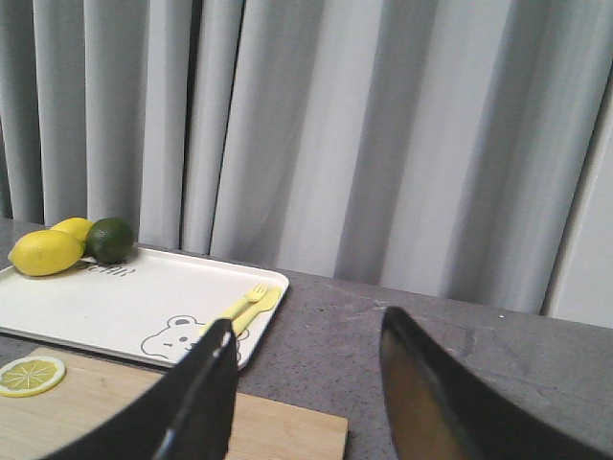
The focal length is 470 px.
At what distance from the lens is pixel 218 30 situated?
696mm

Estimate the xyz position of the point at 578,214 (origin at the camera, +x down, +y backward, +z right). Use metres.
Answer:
(-0.007, -0.686, 0.396)

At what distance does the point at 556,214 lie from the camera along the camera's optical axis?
696 mm

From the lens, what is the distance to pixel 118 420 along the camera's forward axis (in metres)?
0.07

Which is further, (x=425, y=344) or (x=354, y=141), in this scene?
(x=354, y=141)

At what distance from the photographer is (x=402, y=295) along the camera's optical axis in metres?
0.75

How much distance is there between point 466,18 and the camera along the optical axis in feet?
2.18

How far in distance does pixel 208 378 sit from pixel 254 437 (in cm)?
35.4

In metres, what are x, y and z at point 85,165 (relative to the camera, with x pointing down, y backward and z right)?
(-0.096, -0.848, -0.388)

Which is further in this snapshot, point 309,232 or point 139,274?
point 309,232

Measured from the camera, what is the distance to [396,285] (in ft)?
2.64

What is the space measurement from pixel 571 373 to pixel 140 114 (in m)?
0.75

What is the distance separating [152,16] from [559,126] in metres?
0.61

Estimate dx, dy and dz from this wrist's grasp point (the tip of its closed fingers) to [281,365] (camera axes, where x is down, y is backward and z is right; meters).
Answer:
(0.133, -0.417, -0.028)

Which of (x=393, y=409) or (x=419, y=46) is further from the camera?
(x=419, y=46)

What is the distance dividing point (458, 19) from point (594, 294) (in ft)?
1.47

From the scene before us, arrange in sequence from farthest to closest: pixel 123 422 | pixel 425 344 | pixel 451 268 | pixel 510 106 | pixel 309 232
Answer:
pixel 309 232
pixel 451 268
pixel 510 106
pixel 425 344
pixel 123 422

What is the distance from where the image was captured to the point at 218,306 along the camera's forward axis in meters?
0.64

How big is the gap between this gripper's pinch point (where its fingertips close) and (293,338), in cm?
48.7

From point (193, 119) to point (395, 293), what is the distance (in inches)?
16.70

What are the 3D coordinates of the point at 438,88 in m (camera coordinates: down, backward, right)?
(-0.193, -0.703, 0.200)

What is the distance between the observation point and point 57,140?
2.700ft

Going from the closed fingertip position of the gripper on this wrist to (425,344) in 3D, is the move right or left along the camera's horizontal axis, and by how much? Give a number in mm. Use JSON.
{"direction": "right", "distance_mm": 21}

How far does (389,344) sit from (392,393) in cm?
1.1

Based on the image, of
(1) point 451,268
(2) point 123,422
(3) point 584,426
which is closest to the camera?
(2) point 123,422

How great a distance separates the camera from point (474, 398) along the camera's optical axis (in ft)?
0.25

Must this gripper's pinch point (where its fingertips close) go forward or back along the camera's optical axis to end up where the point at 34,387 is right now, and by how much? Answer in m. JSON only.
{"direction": "forward", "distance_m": 0.311}
